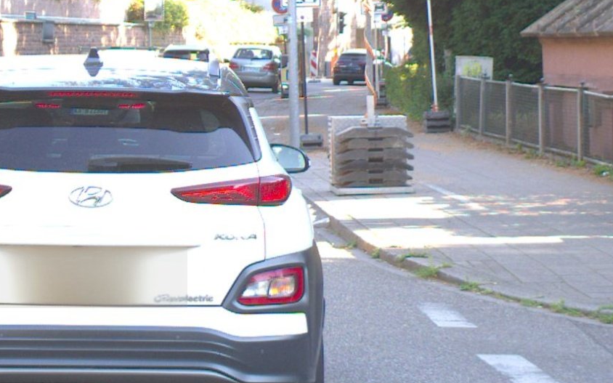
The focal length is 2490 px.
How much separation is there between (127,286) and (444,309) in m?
7.32

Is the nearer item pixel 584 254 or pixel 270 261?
pixel 270 261

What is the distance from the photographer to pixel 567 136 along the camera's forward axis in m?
32.1

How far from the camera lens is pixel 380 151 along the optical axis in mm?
25655

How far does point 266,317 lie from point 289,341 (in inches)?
4.7

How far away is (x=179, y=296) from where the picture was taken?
28.2 feet

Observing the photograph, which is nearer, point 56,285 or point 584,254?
point 56,285

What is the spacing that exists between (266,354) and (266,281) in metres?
0.25

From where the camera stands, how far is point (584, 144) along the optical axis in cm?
3106

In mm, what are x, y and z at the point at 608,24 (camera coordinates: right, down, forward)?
(4103, -2262, 34042)

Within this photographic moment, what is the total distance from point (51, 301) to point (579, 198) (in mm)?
15653

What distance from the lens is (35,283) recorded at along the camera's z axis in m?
8.63

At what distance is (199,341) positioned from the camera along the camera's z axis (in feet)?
28.6

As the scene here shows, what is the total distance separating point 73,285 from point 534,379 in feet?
14.4

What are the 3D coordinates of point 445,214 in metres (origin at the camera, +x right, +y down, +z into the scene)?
(1.27, 0.20, 22.80)

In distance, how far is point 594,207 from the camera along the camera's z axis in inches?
905

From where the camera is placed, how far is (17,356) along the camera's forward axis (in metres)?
8.59

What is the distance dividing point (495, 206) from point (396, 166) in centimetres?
243

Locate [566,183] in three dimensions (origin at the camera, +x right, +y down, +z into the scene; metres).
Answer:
(2.73, -0.08, 26.31)

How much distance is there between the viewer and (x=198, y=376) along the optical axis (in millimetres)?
8652
